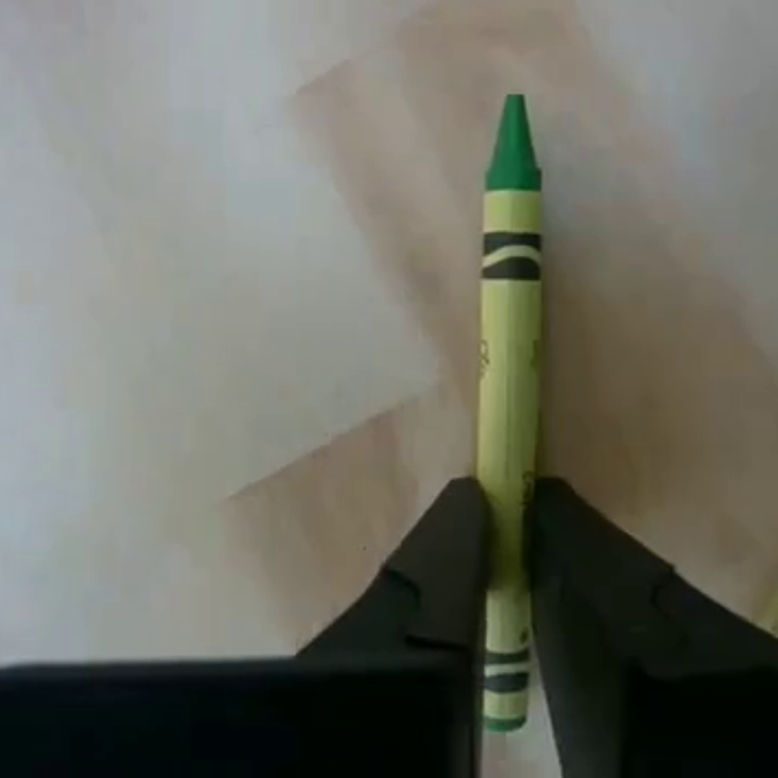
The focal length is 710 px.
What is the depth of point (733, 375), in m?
0.10
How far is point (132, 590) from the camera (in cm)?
11.7
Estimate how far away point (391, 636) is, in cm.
6.1
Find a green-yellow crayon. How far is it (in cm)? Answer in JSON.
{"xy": [500, 296], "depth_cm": 9.5}
